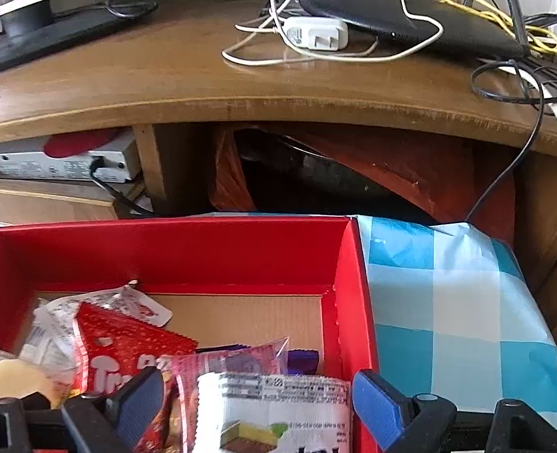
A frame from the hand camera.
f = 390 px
Query: What's the distance from my viewpoint to the cake at (12,382), in mm? Tell me briefly.
Result: 173 millimetres from the camera.
Query: I'm trying to figure out how much farther back the white charger at (317,34) is than the red box at (175,250). Any idea, in mm? Tell me briefly.
Result: Estimated 48 millimetres.
Query: Camera-to-blue-and-white checked cloth at (454,319) range, in mm? Tell me briefly.
Result: Maybe 264 millimetres.
Query: What depth does the camera see the router at (387,11) at, in mm? Tell me briefly.
Result: 342 millimetres, roughly.
Query: Please tell me whether point (141,20) or point (68,115) is farther from the camera. Tell me briefly.
Result: Looks like point (141,20).
Query: Pick the farther one: point (283,310) or point (206,398). Tell me briefly.
Result: Point (283,310), I'd say.
